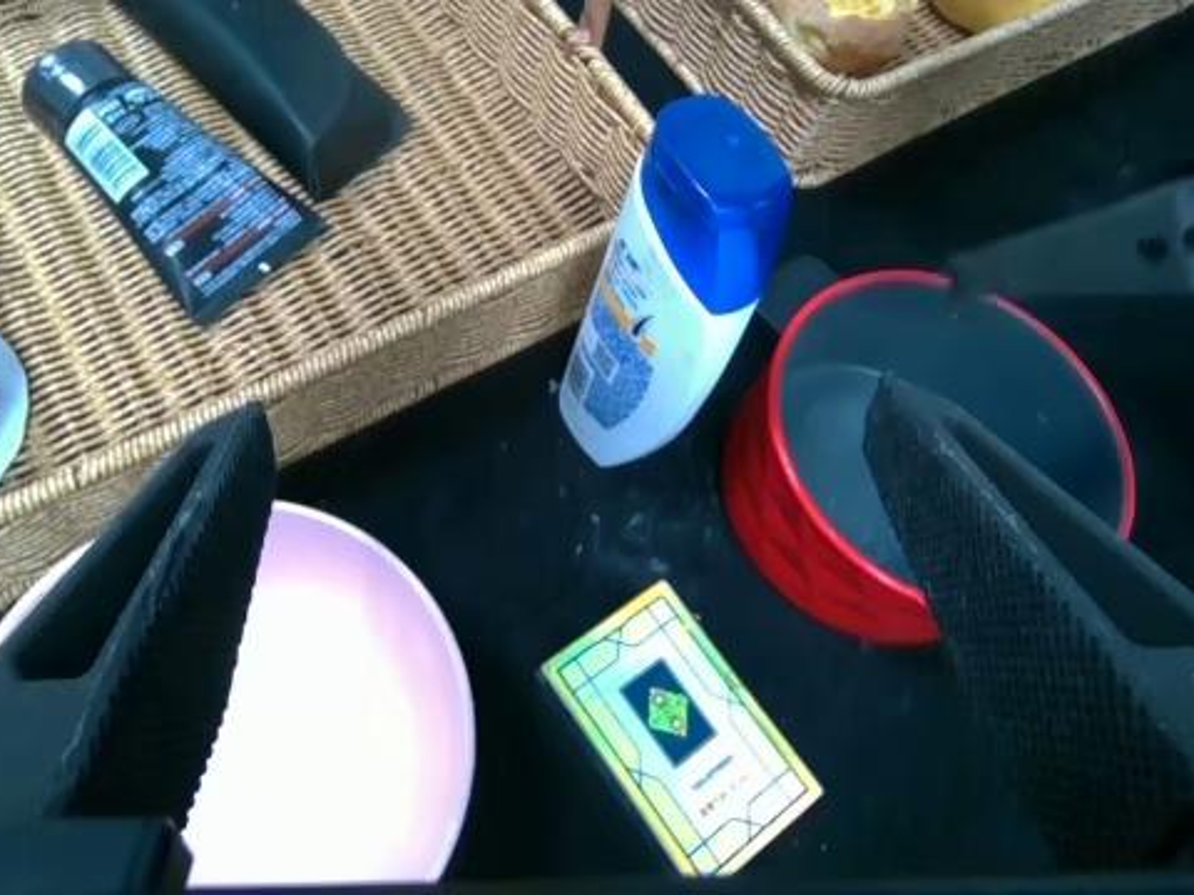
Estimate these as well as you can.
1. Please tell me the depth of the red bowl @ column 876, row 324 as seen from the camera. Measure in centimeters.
35.8
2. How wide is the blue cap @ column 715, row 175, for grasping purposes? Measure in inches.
1.5
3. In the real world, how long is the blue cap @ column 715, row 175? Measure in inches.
2.2
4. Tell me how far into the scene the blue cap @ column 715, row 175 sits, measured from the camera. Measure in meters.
0.215
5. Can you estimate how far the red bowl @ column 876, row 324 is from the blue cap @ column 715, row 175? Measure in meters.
0.182
